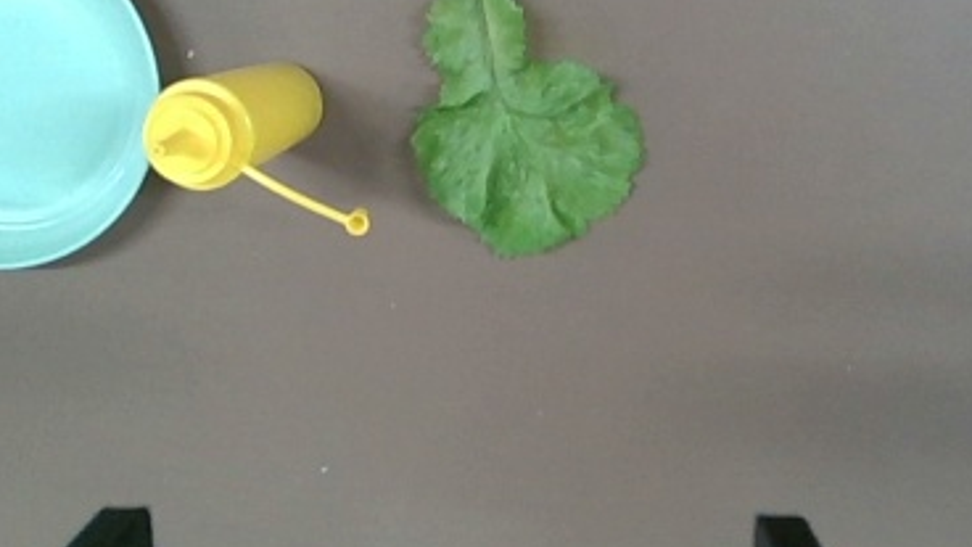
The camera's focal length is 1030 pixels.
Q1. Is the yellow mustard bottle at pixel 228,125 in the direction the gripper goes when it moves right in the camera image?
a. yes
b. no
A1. b

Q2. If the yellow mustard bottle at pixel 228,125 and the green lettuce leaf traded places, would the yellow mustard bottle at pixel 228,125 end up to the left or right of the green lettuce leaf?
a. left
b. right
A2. b

